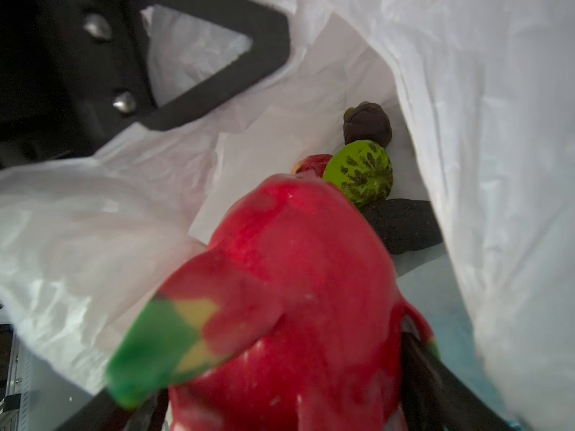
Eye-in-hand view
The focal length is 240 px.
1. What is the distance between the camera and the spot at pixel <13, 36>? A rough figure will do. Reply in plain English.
The depth at the spot at pixel <13, 36> is 65 mm.
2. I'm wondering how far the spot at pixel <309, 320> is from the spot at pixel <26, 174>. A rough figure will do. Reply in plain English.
The distance separating the spot at pixel <26, 174> and the spot at pixel <309, 320> is roughly 93 mm.
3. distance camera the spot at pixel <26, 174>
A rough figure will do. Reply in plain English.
In this image, the depth of the spot at pixel <26, 174> is roughly 72 mm.
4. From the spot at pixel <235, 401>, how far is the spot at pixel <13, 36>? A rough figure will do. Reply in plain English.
The spot at pixel <13, 36> lies at a distance from the spot at pixel <235, 401> of about 112 mm.
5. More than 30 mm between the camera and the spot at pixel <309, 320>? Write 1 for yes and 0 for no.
1
